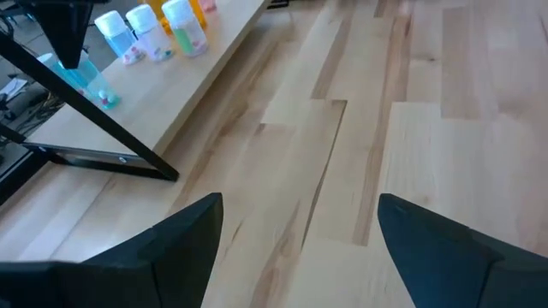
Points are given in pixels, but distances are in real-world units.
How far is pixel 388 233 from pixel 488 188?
14.8cm

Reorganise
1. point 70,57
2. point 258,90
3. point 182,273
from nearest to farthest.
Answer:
point 182,273, point 70,57, point 258,90

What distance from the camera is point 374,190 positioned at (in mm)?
217

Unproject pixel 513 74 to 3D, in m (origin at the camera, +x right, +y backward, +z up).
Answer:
(0.224, -0.260, 0.077)

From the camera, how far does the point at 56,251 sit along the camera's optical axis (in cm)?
25.6

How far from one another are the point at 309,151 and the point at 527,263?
8.14 inches

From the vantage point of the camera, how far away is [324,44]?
380mm

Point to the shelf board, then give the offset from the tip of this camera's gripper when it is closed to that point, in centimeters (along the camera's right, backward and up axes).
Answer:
(163, 92), offset (-13.9, -20.4, 9.2)

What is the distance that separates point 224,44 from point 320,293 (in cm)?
30.8

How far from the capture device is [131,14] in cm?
33.7

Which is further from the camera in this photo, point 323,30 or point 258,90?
point 323,30

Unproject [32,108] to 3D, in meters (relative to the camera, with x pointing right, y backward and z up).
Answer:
(-2.127, -2.396, 0.423)

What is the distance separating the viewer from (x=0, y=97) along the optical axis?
2346mm

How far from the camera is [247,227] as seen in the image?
8.81 inches

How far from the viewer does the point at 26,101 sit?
2.44 metres

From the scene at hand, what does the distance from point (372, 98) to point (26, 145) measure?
0.39m

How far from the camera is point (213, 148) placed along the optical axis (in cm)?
29.6

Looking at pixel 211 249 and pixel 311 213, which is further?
pixel 311 213
